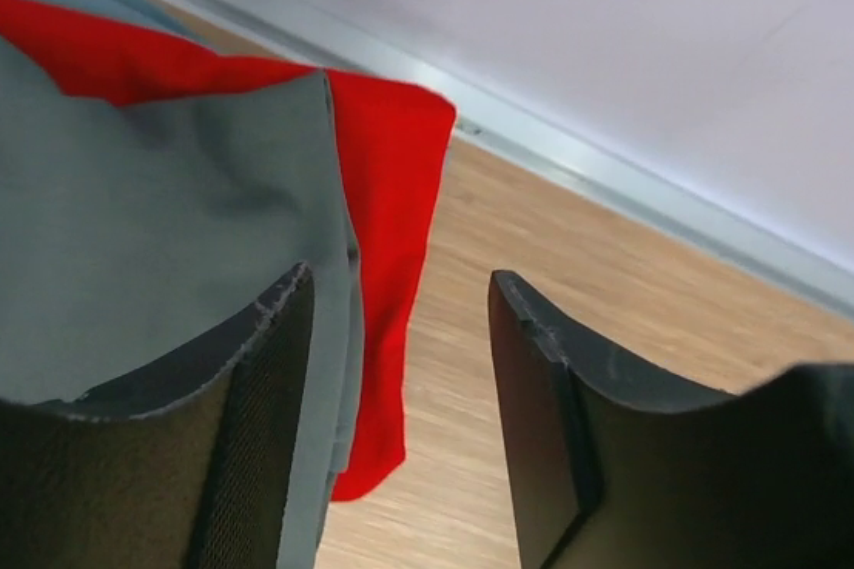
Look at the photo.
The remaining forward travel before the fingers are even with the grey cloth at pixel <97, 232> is 1.7 inches.
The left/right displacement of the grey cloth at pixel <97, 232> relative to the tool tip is 4.2 inches to the left.
